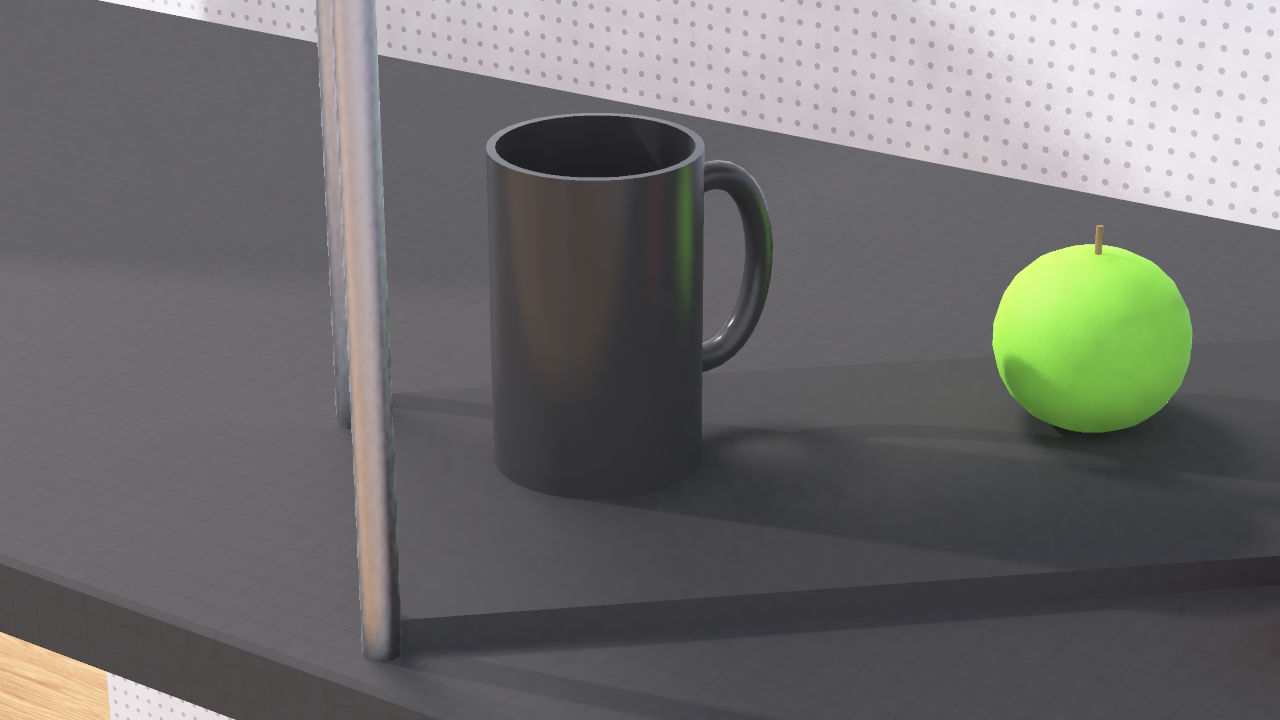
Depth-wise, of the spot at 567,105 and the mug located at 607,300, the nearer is the mug located at 607,300.
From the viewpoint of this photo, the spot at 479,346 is 40.0 inches away.
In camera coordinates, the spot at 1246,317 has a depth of 41.1 inches.
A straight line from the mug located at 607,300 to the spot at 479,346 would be 7.3 inches long.
